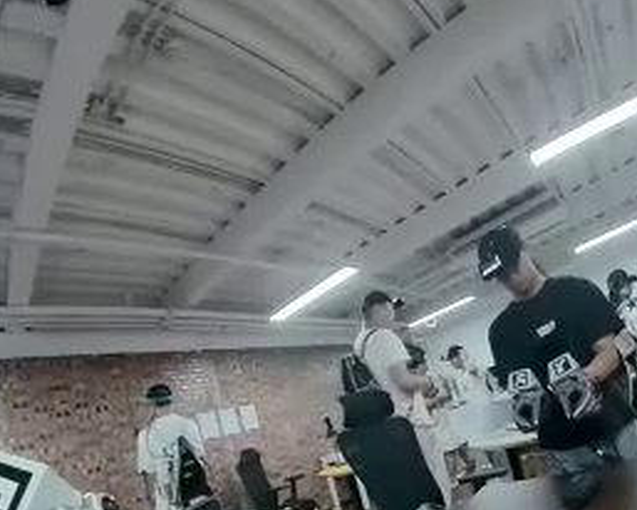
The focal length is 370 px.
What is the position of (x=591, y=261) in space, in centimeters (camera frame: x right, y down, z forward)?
(378.9, -11.9, 474.0)

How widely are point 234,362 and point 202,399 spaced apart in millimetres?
712

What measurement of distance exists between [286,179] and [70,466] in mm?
3098

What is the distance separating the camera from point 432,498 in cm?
139.8

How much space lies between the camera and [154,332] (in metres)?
3.920

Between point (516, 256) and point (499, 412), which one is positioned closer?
point (516, 256)

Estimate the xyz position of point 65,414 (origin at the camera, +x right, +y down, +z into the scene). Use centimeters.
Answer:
(-238.9, 135.0, 287.5)

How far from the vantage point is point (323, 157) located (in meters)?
2.593

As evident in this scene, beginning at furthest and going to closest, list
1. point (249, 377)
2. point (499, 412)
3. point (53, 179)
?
point (249, 377) → point (499, 412) → point (53, 179)

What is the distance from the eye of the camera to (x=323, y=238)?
4081mm

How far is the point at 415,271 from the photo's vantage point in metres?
5.106

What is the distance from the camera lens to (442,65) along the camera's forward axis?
208.4 centimetres

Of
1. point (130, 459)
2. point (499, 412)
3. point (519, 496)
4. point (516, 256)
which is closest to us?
point (519, 496)

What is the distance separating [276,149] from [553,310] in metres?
2.131

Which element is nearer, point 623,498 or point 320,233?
point 623,498

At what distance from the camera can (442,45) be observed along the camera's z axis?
82.50 inches

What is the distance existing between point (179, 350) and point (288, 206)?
2302 millimetres

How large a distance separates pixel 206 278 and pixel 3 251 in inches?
69.90

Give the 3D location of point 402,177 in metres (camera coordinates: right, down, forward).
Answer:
(0.745, -0.712, 3.453)

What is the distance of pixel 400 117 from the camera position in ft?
7.496

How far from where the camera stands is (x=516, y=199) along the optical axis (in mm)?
4190

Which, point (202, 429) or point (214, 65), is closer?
point (214, 65)

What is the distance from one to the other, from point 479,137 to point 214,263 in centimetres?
255.8
